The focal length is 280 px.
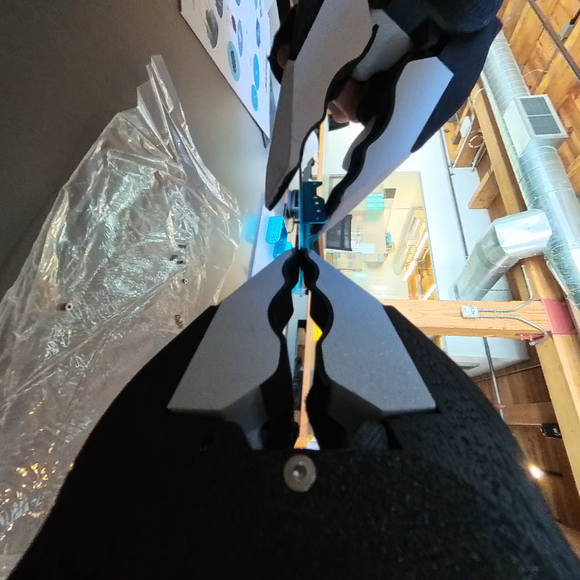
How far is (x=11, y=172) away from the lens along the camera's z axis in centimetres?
12.4

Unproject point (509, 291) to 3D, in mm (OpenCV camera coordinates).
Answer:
(3172, 18, 3797)

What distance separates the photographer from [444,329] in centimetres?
258.6

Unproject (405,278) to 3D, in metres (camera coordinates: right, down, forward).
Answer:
(2.041, -0.220, 4.717)

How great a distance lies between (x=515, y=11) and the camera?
3.529 meters

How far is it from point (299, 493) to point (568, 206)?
11.377ft

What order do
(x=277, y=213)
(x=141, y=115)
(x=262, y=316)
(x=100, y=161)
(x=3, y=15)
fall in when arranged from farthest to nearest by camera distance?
(x=277, y=213) > (x=141, y=115) > (x=100, y=161) > (x=3, y=15) > (x=262, y=316)

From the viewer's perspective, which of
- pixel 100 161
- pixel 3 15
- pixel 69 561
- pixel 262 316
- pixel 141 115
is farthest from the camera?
pixel 141 115

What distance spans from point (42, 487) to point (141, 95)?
0.775ft

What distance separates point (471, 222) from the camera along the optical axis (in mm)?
4601

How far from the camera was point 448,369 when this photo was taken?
71 millimetres

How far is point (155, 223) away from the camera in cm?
21.5

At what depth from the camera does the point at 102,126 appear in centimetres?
16.7

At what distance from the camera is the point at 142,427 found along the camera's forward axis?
6.3 centimetres

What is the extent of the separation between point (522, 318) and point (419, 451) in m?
3.216

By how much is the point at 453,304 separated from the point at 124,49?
117.28 inches

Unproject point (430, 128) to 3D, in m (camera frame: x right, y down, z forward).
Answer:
(0.073, -0.083, 0.135)

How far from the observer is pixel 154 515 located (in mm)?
47

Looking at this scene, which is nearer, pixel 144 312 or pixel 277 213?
pixel 144 312

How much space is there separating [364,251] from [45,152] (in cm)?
501.8

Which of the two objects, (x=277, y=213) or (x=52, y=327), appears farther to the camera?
(x=277, y=213)

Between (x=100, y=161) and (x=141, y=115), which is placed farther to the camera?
(x=141, y=115)

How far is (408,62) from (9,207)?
19.0 centimetres
